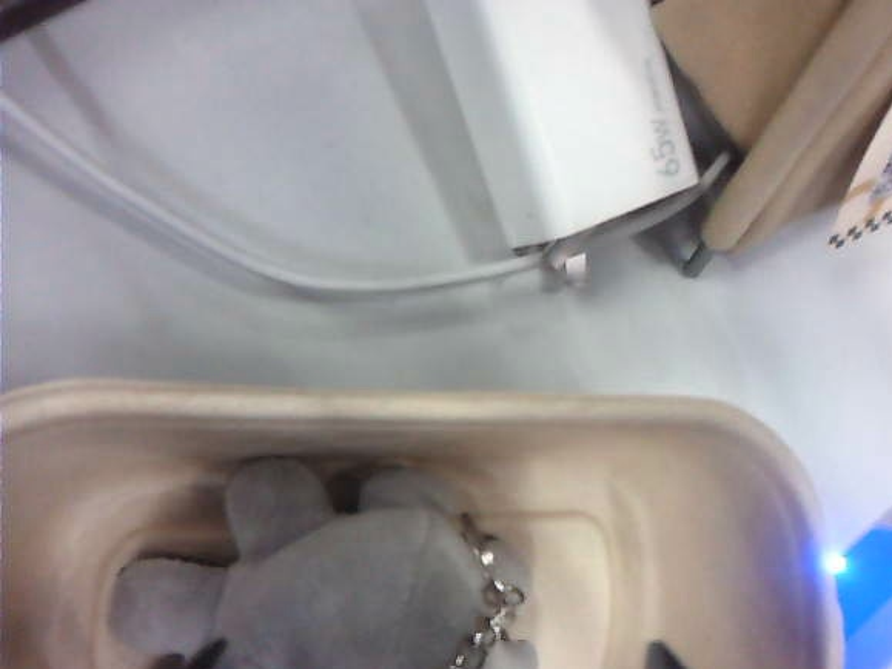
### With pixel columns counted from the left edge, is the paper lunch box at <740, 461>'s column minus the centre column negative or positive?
positive

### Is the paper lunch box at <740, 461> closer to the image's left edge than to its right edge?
no

